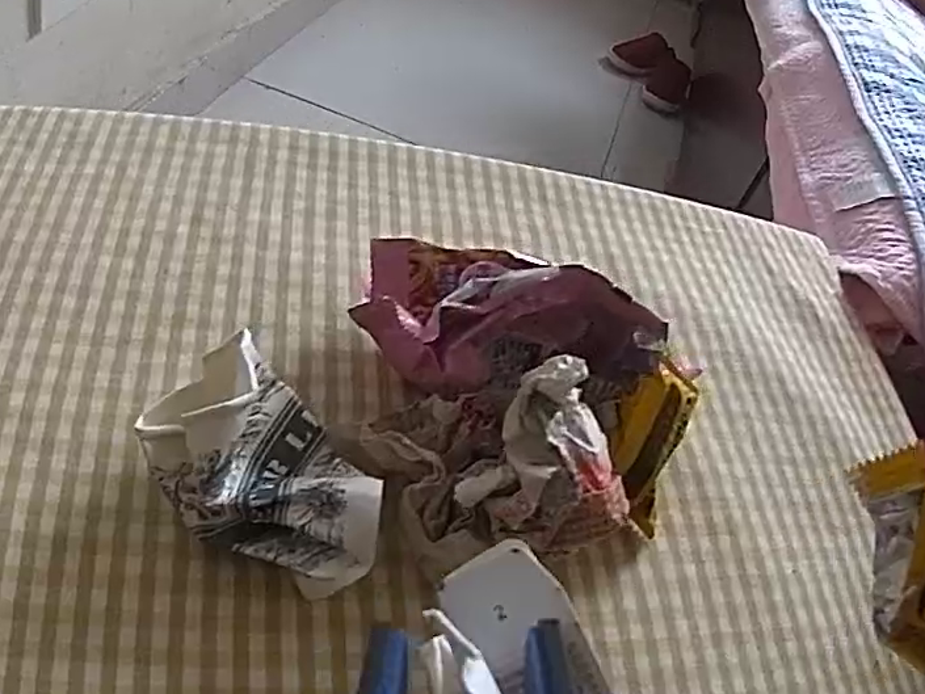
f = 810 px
> Need depth of the crushed paper cup at (238, 453) from the camera. I need it in metres.
0.25 m
> How wide does the crushed paper cup at (238, 453) measure in metres?
0.05 m
